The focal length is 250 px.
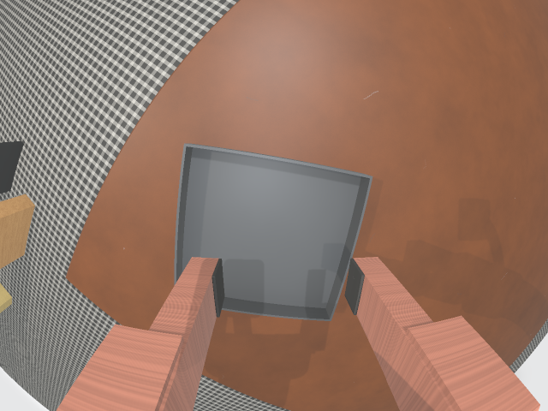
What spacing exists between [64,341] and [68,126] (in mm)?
1641

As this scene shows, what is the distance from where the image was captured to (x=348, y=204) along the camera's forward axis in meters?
0.214

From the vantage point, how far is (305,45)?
0.184 meters

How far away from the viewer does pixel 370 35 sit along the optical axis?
182mm

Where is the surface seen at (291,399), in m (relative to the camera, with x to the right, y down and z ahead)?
(0.025, 0.271, 0.280)

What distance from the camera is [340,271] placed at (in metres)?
0.221

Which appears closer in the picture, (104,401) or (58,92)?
(104,401)

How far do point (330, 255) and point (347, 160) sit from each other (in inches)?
3.42

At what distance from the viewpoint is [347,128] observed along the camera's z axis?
20.2 cm

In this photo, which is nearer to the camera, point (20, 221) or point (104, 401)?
point (104, 401)

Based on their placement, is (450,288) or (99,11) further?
(99,11)

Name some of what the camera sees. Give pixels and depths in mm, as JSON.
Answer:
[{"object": "tray", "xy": [270, 229], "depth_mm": 216}]

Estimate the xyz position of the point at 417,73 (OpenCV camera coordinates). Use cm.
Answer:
(13.7, -12.6, 19.1)

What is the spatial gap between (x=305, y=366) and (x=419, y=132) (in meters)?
0.288

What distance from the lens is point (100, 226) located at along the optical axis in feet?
0.696

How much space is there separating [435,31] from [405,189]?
175 millimetres

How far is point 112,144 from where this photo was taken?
1.023 m

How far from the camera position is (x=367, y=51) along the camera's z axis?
7.32 inches
